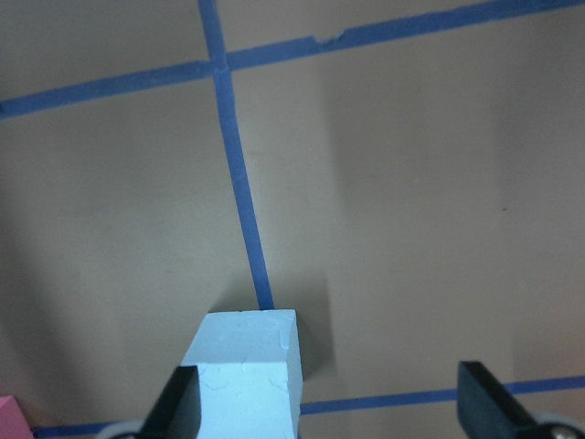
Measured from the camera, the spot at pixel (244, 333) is 259 millimetres away.
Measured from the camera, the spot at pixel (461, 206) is 254 millimetres away.
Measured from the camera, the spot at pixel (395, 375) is 293 millimetres away.
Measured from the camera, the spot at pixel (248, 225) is 267 millimetres away.
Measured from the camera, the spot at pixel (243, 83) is 241 millimetres away.
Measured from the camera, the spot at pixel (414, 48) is 229 millimetres away.
